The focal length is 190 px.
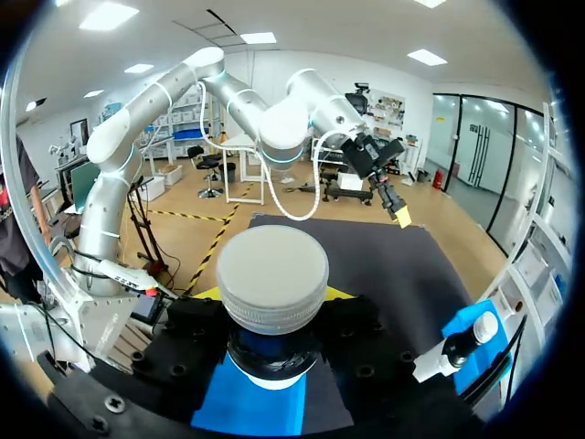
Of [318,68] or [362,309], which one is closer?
[362,309]

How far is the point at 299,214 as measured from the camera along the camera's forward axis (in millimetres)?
2149

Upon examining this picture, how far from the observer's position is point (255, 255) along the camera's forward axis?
7.7cm

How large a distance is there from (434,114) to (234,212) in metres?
5.000

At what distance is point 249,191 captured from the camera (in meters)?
2.560

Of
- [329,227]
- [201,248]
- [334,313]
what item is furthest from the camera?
[201,248]

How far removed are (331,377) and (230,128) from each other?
14.037 ft

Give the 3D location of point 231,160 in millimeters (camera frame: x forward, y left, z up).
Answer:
(3409, 928, 992)

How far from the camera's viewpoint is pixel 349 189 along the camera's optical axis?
237.8cm

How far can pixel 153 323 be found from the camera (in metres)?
0.627

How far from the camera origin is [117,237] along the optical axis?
35.8 centimetres

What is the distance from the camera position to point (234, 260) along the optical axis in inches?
2.96

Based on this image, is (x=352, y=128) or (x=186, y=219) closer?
(x=352, y=128)

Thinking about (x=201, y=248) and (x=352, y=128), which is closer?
(x=352, y=128)

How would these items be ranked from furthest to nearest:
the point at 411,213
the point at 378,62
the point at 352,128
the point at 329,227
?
the point at 378,62 → the point at 411,213 → the point at 329,227 → the point at 352,128

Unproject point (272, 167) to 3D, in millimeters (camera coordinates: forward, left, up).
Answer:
(472, 23, 115)

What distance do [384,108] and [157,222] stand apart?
4.699 metres

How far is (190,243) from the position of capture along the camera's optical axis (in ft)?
5.254

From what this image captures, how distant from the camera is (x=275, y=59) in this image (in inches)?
124.24

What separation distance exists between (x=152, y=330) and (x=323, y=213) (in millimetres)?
1988

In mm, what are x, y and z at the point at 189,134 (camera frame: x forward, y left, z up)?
(3595, 1991, 1711)

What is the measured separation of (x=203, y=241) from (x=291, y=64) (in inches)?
151.85

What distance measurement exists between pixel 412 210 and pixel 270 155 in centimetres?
273.3
